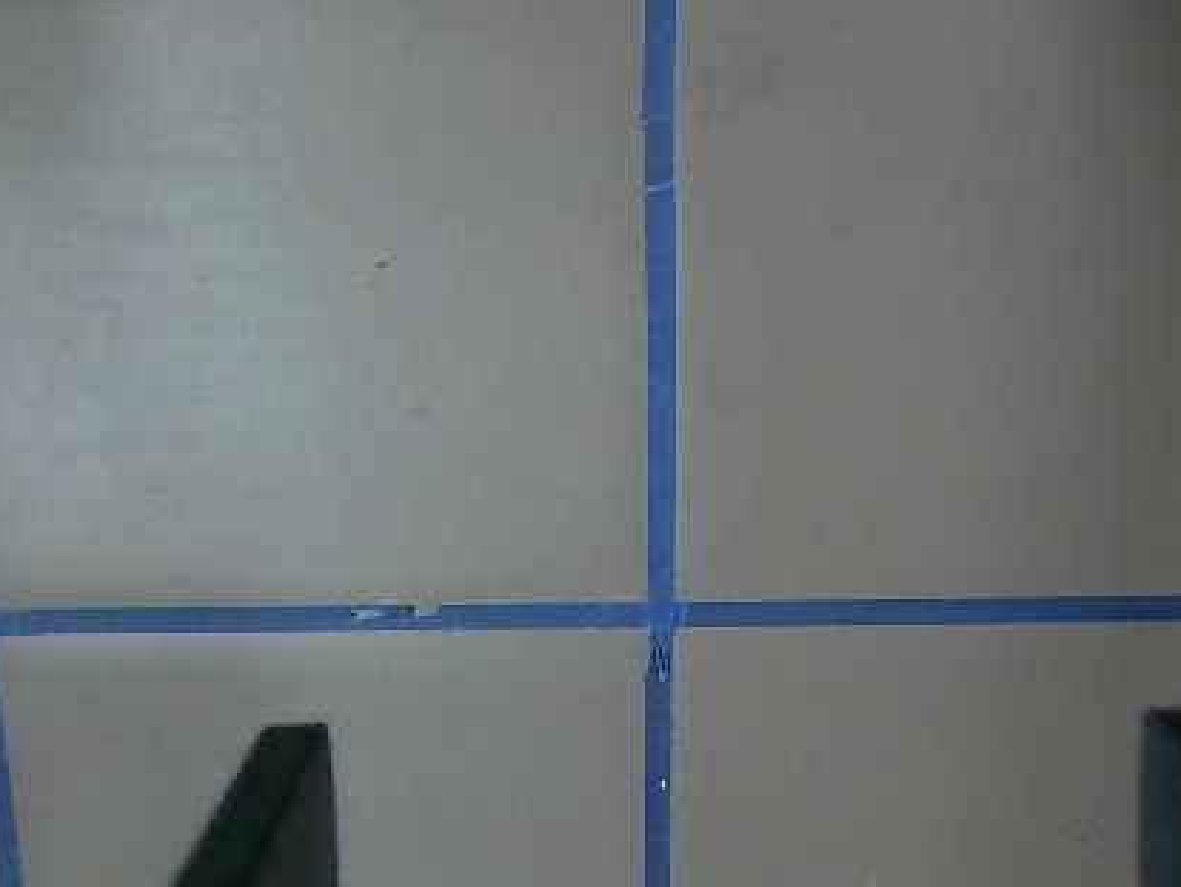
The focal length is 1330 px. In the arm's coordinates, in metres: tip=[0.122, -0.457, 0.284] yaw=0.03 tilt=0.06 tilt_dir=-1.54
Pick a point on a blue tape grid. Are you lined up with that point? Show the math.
Blue tape grid: pixel (657, 272)
Where the gripper would land: (667, 296)
Offset right in the image ≈ -0.003 m
Offset up in the image ≈ 0.009 m
Image right, in the arm's axes = (cos(yaw), sin(yaw)) = (cos(0.03), sin(0.03)) = (1.000, 0.030)
Image up, in the arm's axes = (-sin(yaw), cos(yaw)) = (-0.030, 1.000)
Move = offset right × image right + offset up × image up = -0.003 × (1.000, 0.030) + 0.009 × (-0.030, 1.000) = (-0.003, 0.009) m
Target = tip + move = (0.122, -0.457) + (-0.003, 0.009) = (0.119, -0.448) m
Length of the move = √((-0.003)² + 0.009²) = 0.009 m
Lined up (within 0.02 m)? 0.009 < 0.02, so yes
